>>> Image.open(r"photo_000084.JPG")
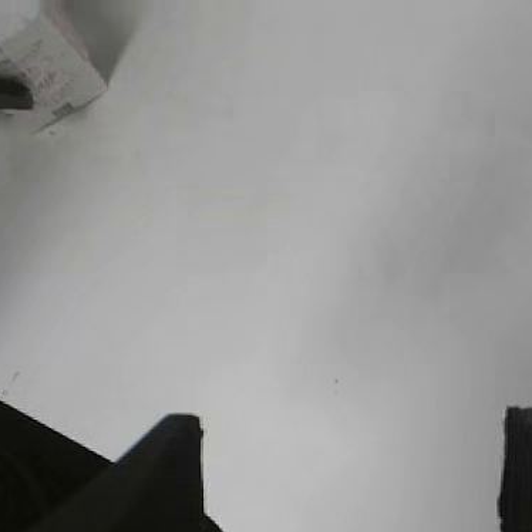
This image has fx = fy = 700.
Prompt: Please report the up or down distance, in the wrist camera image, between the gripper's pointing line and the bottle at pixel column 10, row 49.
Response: Up by 5.1 cm.

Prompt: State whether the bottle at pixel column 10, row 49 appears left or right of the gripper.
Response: Left.

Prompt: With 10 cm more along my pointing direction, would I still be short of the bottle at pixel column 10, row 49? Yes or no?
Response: Yes.

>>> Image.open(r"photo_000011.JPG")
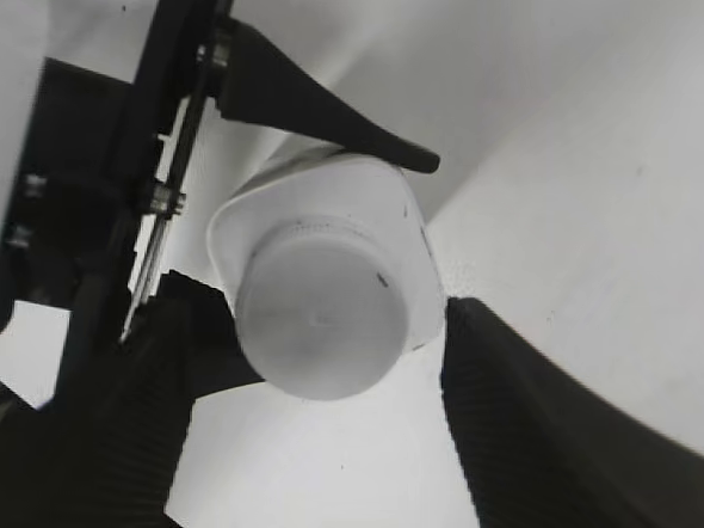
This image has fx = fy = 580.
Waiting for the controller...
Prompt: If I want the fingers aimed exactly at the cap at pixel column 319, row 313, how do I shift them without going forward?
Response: Right by 0.0 cm; up by 0.2 cm.

